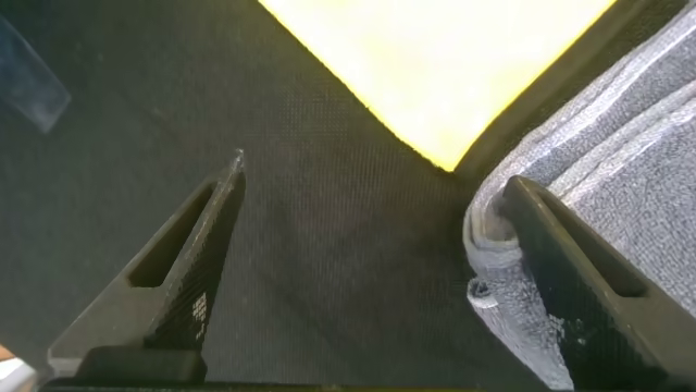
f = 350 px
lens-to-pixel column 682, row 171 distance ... 12.2 cm.
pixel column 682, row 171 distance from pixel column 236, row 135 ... 17.2 cm.
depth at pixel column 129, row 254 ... 18.0 cm.
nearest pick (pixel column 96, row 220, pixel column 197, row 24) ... Pixel column 197, row 24.
